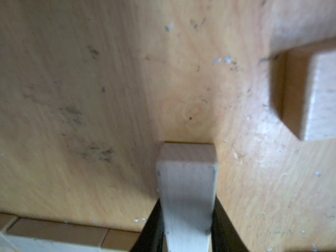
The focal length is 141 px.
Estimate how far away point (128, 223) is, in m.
0.12
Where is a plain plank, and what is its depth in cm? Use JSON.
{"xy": [187, 185], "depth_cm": 6.6}
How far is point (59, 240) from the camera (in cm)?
11.4
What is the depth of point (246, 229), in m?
0.10
